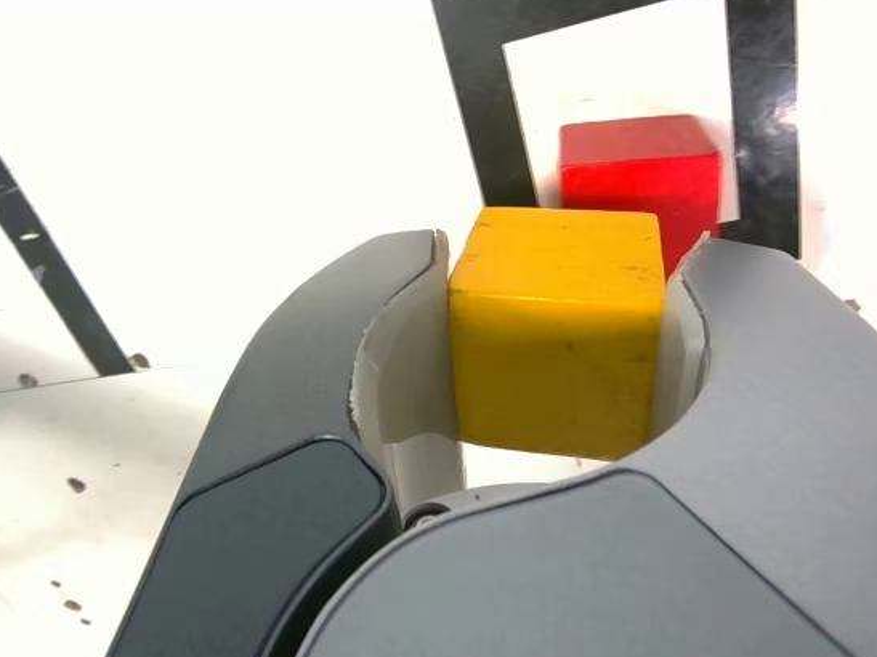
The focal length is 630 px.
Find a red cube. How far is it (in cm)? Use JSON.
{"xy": [642, 180], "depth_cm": 16.0}
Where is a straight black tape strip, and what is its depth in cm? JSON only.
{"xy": [21, 237], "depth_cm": 24.7}
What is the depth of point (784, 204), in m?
0.195
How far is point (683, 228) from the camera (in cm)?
16.3
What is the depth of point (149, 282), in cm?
24.8
